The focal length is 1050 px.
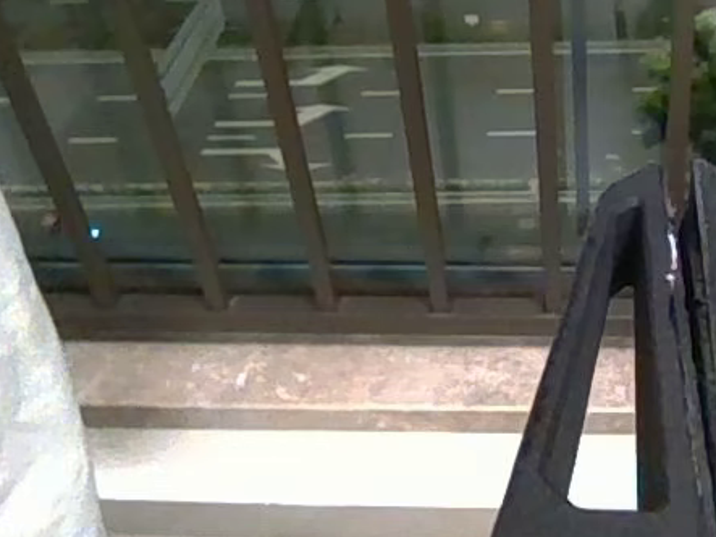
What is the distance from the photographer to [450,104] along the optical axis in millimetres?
1021

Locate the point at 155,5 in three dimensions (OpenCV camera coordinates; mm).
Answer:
(-179, -242, 1009)

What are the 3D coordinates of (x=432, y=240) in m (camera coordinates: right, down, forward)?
(0.081, -0.032, 1.125)

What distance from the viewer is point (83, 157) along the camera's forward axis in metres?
1.18

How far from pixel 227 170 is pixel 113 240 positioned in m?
0.19

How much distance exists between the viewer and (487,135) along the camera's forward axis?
41.04 inches

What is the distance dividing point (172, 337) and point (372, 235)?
277 millimetres

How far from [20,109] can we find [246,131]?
8.69 inches

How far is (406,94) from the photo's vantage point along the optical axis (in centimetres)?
101.0

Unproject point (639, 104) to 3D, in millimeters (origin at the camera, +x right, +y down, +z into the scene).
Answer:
(268, -159, 976)

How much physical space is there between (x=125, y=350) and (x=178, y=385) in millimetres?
91

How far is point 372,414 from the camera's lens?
118.4 centimetres

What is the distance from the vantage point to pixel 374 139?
1075 millimetres

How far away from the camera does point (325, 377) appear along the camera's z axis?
1.22m

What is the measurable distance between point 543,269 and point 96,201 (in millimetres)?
493

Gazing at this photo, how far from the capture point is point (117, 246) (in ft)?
4.17

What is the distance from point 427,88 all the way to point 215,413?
45.2 centimetres

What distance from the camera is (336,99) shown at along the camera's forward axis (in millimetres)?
1046
